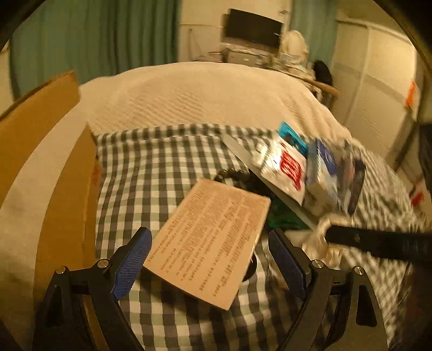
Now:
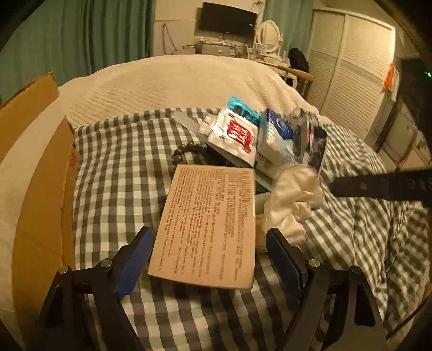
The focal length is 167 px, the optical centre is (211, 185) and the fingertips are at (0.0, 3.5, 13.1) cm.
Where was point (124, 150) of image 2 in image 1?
[155, 169]
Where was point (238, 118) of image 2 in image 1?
[289, 148]
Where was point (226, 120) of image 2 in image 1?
[279, 151]
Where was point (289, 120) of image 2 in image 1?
[333, 151]
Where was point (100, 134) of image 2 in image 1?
[127, 146]
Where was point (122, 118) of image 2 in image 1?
[154, 130]
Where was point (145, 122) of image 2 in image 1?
[180, 137]
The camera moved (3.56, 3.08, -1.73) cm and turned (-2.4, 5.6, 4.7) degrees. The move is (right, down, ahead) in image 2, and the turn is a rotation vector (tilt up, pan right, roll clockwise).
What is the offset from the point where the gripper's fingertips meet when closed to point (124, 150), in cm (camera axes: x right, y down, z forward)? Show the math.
Same point in image 1: (155, 169)
Lens distortion: too large to triangulate
Estimated depth ~ 23.5 cm
Right of the camera ~ -13.8 cm
Down from the camera ~ -5.5 cm
Offset = (right, down, depth) - fingertips = (-13.8, -5.5, 23.5) - (0.0, 3.5, 13.1) = (-13.8, -9.0, 10.4) cm
Between the fingers? no
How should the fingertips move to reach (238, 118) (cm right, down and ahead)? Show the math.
Same point in image 1: (289, 148)
Lens distortion: too large to triangulate
Estimated depth ~ 19.8 cm
Right of the camera ~ 3.5 cm
Down from the camera ~ -8.5 cm
Offset = (right, down, depth) - fingertips = (3.5, -8.5, 19.8) - (0.0, 3.5, 13.1) = (3.5, -12.0, 6.7) cm
Between the fingers? no
